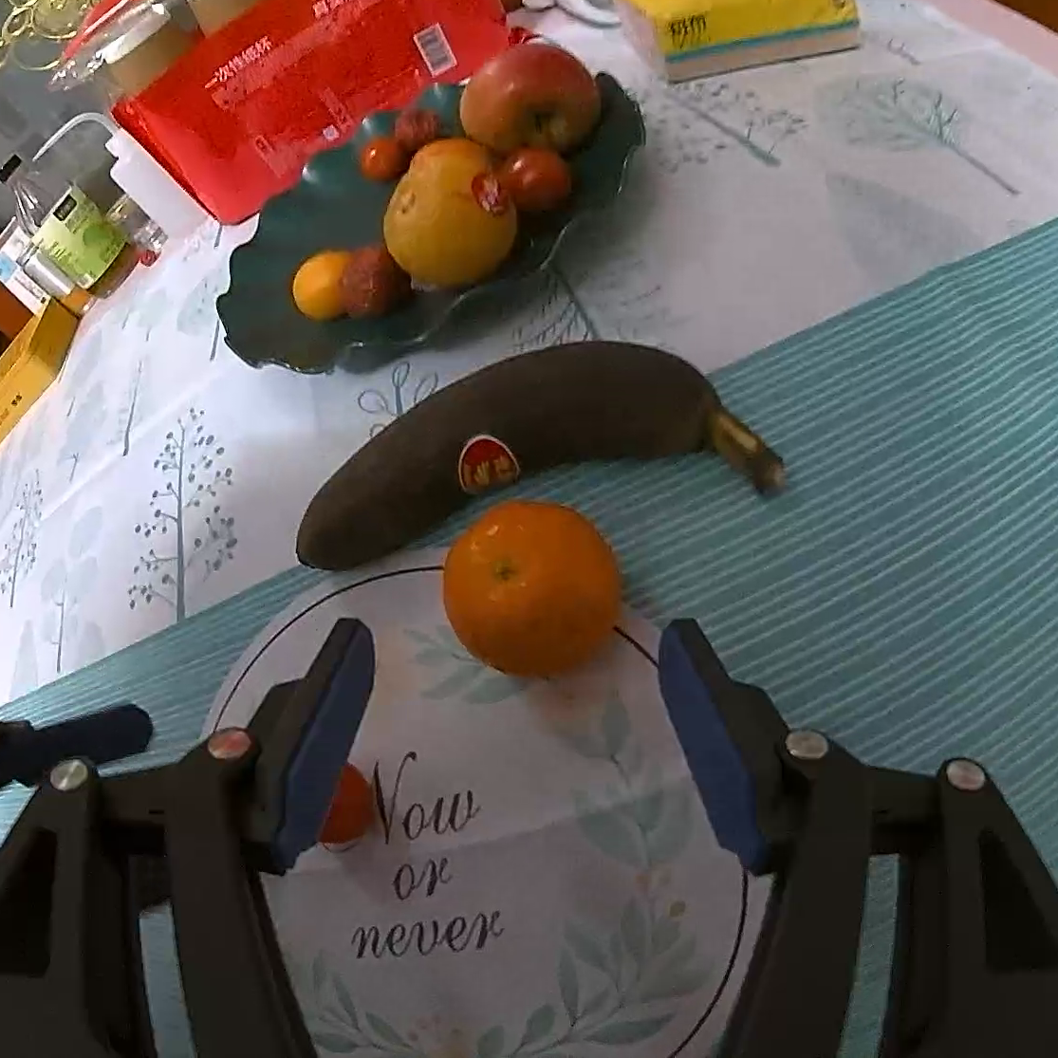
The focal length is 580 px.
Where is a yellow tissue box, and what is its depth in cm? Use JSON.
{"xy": [751, 15], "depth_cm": 22.9}
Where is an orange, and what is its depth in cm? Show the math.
Location: (530, 584)
Edge pixels: (441, 589), (622, 589)
Size in pixels = 622 - 441 = 181 px
Physical size ≈ 4.5 cm
Distance = focal length × physical size / size in pixels = 580 × 4.5 / 181 = 14.4 cm
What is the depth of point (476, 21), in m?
0.338
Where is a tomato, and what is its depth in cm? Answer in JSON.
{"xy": [351, 812], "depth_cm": 14.2}
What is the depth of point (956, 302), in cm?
15.5
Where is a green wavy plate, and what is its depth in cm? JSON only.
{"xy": [256, 298], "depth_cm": 28.3}
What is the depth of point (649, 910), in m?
0.115
